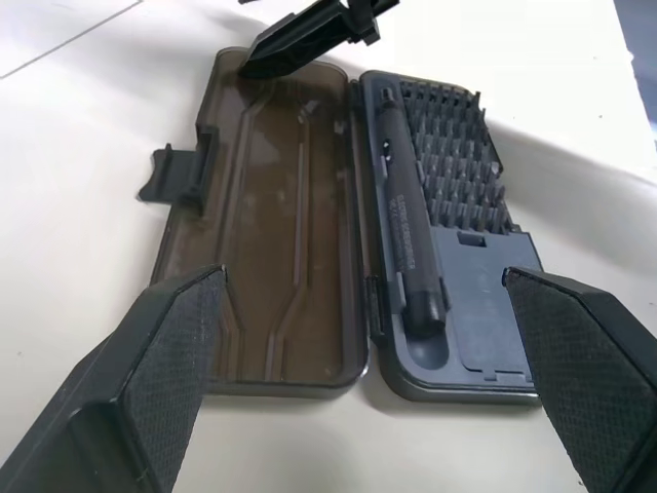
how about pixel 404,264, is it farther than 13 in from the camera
no
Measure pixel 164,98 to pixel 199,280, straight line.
~6.5 in
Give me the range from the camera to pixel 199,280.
Around 3.3 in.
